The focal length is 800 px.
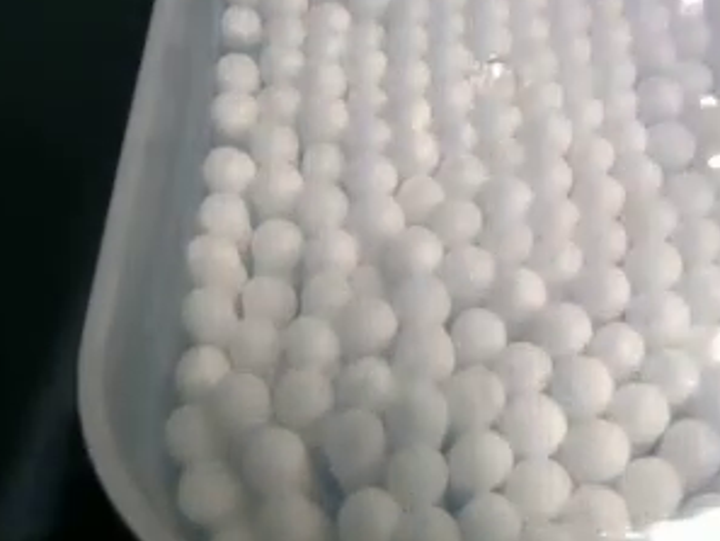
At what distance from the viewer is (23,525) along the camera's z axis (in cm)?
15.7

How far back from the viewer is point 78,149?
200 millimetres

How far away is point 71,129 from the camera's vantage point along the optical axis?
20.3cm

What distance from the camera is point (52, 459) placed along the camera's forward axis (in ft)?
0.54

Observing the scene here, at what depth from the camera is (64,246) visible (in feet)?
0.61

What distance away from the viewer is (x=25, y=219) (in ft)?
0.62
